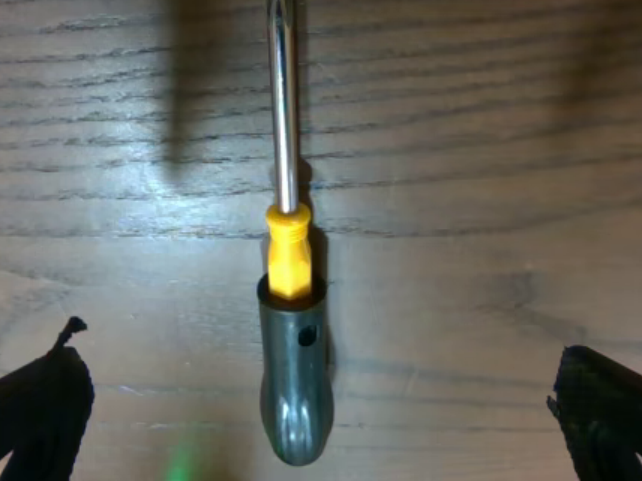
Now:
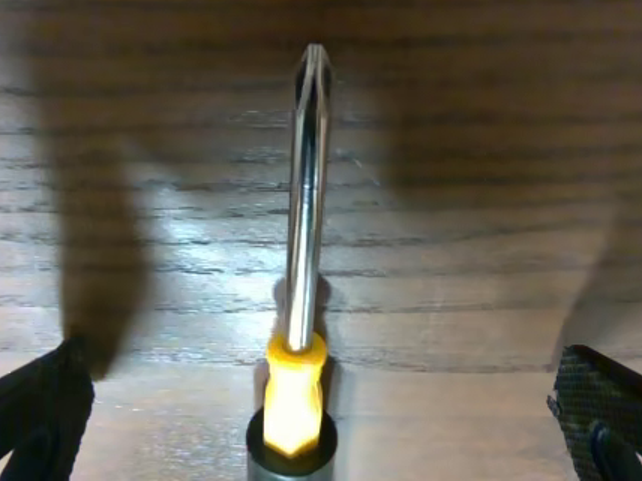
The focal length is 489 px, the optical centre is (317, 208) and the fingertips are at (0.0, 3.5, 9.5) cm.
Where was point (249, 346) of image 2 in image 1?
[255, 222]
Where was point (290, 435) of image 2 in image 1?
[288, 280]
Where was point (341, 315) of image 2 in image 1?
[322, 191]
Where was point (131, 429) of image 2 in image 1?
[170, 298]
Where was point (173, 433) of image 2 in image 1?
[202, 301]
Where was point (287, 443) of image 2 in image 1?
[286, 287]
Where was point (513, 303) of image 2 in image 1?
[454, 175]
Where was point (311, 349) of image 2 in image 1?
[298, 212]
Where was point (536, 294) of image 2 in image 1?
[470, 166]
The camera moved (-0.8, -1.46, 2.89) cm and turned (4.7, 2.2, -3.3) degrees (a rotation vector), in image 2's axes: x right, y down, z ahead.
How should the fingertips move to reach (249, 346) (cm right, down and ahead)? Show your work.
In image 1: (255, 222)
Lens distortion: small
Without the rotation = (255, 222) rotated by (-4.7, -2.2, 3.3) degrees = (234, 258)
Parallax in y = 258 − 346 = -88 px
Pixels from centre = 258 − 208 = 50 px
Depth = (focal length × move down − pixels from centre × move ahead) / parallax = (489 × (-1.46) − 50 × 2.89) / (-88) = (-713.94 − 144.5) / (-88) = -858.44 / (-88) = 9.8 cm
Right of the camera = (x − centre x) × depth / focal length = (249 − 317) × 9.8 / 489 = -1.4 cm
Down from the camera = (y − centre y) × depth / focal length = (346 − 208) × 9.8 / 489 = 2.8 cm
Offset = (right, down, depth) − fingertips = (-1.4, 2.8, 9.8) − (0.0, 3.5, 9.5) = (-1.4, -0.7, 0.3) cm
Is that point where the fingertips would close? maybe
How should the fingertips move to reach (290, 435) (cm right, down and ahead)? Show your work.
In image 1: (288, 280)
Lens distortion: small
Without the rotation = (288, 280) rotated by (-4.7, -2.2, 3.3) degrees = (263, 319)
Parallax in y = 319 − 435 = -116 px
Pixels from centre = 319 − 208 = 111 px
Depth = (focal length × move down − pixels from centre × move ahead) / parallax = (489 × (-1.46) − 111 × 2.89) / (-116) = (-713.94 − 320.79) / (-116) = -1034.73 / (-116) = 8.9 cm
Right of the camera = (x − centre x) × depth / focal length = (290 − 317) × 8.9 / 489 = -0.5 cm
Down from the camera = (y − centre y) × depth / focal length = (435 − 208) × 8.9 / 489 = 4.1 cm
Offset = (right, down, depth) − fingertips = (-0.5, 4.1, 8.9) − (0.0, 3.5, 9.5) = (-0.5, 0.6, -0.6) cm
Is that point where the fingertips would close? yes
